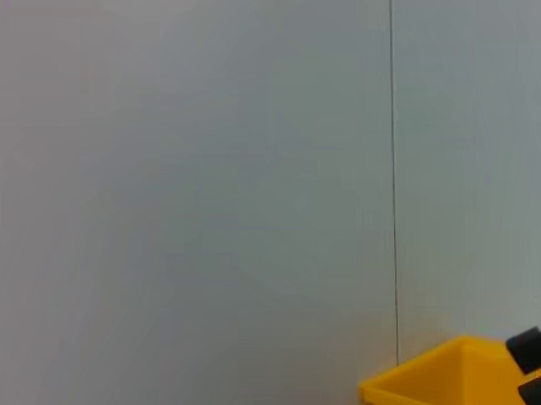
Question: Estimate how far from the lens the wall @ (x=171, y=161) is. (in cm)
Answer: 39.0

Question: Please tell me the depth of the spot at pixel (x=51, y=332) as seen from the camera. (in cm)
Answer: 34.7

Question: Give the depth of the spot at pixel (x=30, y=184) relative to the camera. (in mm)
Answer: 335

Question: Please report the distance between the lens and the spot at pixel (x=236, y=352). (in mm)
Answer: 434

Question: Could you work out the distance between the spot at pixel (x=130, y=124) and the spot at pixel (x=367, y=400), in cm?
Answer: 26.7

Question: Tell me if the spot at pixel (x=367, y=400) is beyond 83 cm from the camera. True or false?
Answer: false

